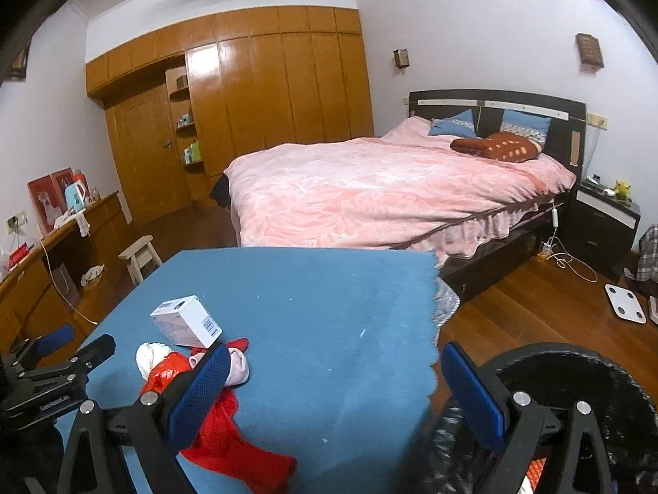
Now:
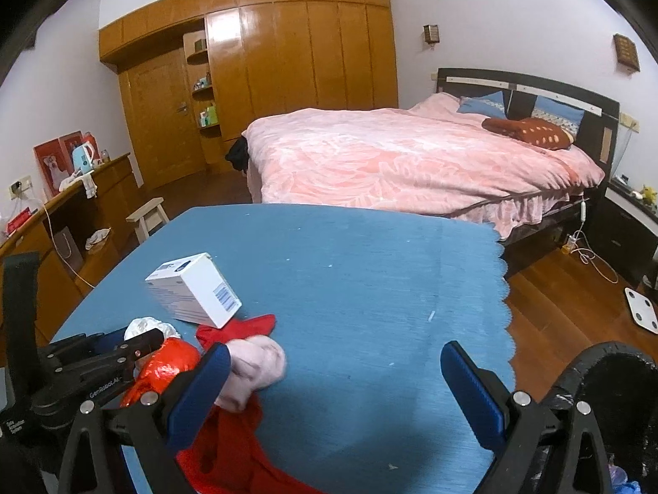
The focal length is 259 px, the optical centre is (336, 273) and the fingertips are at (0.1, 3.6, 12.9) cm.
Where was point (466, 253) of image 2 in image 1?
[402, 280]
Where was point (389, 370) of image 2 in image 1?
[327, 374]
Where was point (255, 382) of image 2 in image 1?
[231, 381]
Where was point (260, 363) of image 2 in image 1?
[233, 368]
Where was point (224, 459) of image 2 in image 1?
[209, 435]
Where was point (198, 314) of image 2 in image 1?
[192, 339]
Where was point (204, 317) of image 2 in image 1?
[196, 341]
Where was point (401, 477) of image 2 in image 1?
[331, 447]
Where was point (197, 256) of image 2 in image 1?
[189, 298]
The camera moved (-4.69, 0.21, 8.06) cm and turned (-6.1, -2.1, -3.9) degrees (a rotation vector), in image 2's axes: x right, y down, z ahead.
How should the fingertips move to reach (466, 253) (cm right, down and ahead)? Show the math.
Same point in image 1: (402, 280)
Lens distortion: too large to triangulate
Estimated depth ≈ 28.7 cm
Right of the camera ≈ 16.0 cm
Down from the camera ≈ -2.5 cm
Offset = (right, down, depth) - fingertips = (16.0, -2.5, 28.7) - (0.1, 3.6, 12.9) = (15.9, -6.1, 15.8) cm
Between the fingers? no
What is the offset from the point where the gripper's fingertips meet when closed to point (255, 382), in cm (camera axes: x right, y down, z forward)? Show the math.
Same point in image 1: (231, 381)
Lens distortion: too large to triangulate
Estimated depth ≈ 15.7 cm
Right of the camera ≈ -5.4 cm
Down from the camera ≈ 7.3 cm
Offset = (right, down, depth) - fingertips = (-5.4, 7.3, 15.7) - (0.1, 3.6, 12.9) = (-5.5, 3.7, 2.8) cm
Between the fingers? no
